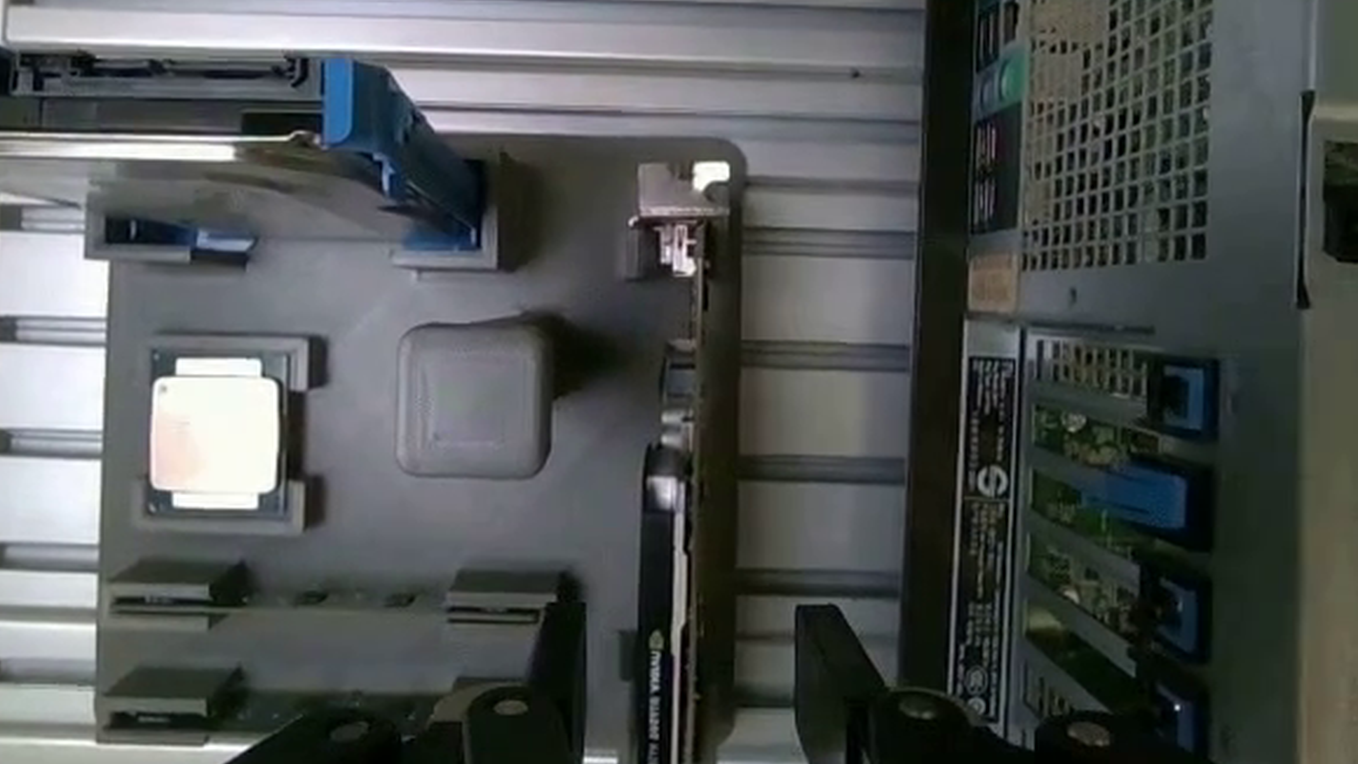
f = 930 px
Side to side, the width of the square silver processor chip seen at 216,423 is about 4.2cm.
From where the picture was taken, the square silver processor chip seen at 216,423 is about 29.7cm away.
